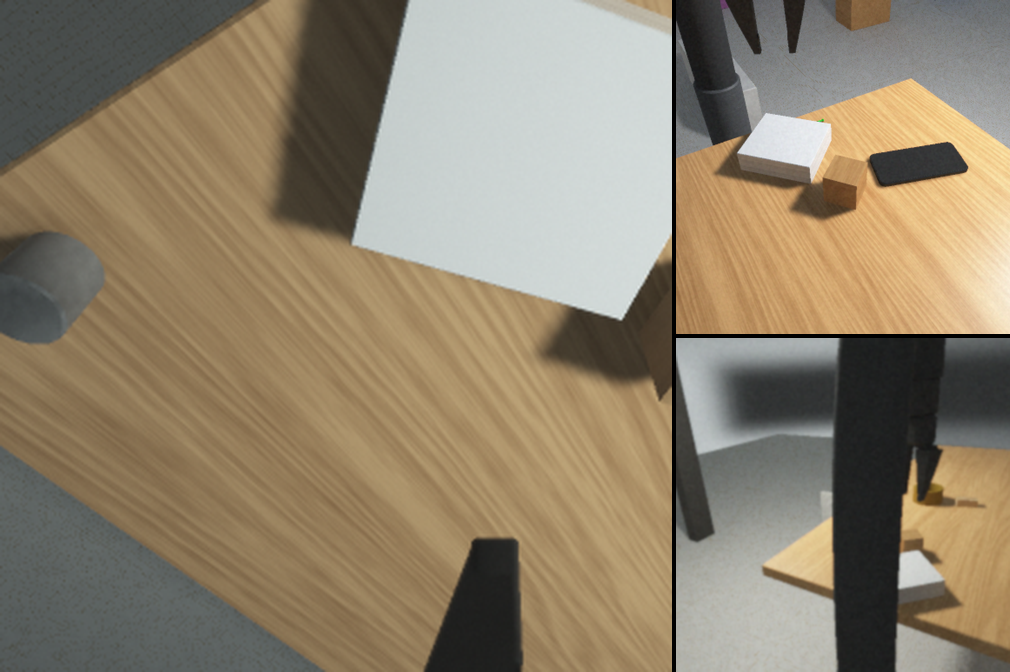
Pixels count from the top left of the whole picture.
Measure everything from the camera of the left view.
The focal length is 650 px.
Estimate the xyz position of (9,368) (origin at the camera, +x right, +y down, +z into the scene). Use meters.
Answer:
(-0.161, 0.017, 0.381)

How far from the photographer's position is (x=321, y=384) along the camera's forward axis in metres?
0.352

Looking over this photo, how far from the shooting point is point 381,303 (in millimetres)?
313

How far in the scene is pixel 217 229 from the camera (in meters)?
0.304

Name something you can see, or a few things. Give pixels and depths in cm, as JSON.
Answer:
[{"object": "cylinder", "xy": [39, 287], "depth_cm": 29.4}, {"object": "box", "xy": [542, 129], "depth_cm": 21.2}]

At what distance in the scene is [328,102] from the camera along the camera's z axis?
259 mm

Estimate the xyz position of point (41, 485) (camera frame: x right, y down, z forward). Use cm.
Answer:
(-63.7, 33.7, 164.6)

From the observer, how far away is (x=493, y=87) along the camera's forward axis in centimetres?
20.8

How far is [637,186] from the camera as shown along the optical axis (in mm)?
217

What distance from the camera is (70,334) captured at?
0.359m

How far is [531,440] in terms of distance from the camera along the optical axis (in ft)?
1.157

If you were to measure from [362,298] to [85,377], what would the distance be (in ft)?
0.518
